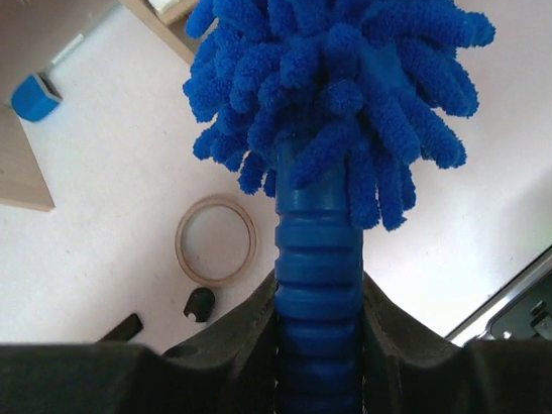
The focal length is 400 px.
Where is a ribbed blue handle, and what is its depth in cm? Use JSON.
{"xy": [319, 264], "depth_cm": 10.9}
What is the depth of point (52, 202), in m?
0.468
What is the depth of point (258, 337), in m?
0.085
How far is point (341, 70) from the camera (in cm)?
9.8
